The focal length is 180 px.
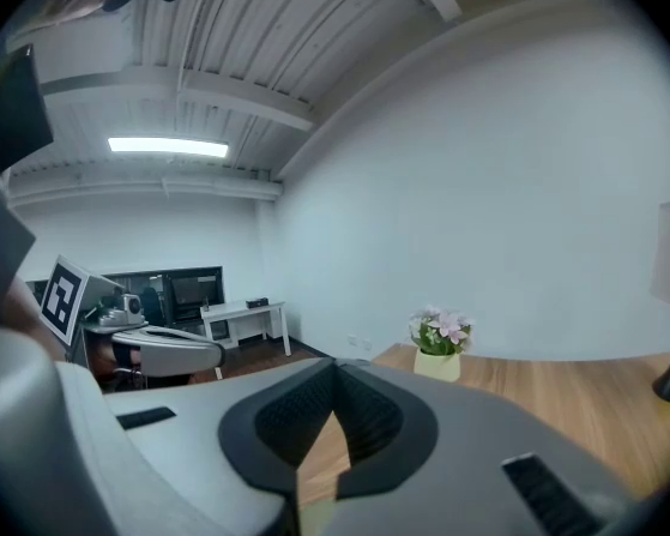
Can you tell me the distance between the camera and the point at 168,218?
2139mm

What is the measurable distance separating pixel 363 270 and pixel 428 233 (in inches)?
24.43

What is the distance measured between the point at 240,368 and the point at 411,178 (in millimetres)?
2633

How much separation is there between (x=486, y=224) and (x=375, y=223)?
774 millimetres

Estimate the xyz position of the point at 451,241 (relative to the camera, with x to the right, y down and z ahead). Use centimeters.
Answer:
(70.1, -15.9, 98.2)

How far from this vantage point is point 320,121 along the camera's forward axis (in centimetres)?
157.6

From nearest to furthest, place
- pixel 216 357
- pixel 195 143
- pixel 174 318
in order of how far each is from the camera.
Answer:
pixel 216 357
pixel 195 143
pixel 174 318

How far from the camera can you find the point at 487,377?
342 millimetres

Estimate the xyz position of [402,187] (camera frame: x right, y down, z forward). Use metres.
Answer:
(0.476, -0.568, 1.180)

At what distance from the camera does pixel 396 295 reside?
1.31m

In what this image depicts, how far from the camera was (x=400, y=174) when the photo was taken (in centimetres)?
117.0

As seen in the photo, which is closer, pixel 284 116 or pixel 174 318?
pixel 284 116

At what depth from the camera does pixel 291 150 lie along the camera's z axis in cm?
206.9

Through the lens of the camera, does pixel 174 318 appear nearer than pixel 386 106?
No

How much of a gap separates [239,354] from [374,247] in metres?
2.44

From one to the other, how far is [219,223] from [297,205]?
1.46 metres

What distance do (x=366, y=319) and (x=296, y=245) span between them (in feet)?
4.37

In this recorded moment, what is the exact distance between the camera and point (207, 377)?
1.66 metres

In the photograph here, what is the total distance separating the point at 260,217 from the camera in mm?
2763

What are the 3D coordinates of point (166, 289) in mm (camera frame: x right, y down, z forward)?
(-2699, 348, 2250)

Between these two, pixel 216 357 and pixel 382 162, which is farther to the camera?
pixel 382 162

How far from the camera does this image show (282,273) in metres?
2.73

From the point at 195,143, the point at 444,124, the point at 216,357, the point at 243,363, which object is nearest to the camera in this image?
the point at 216,357
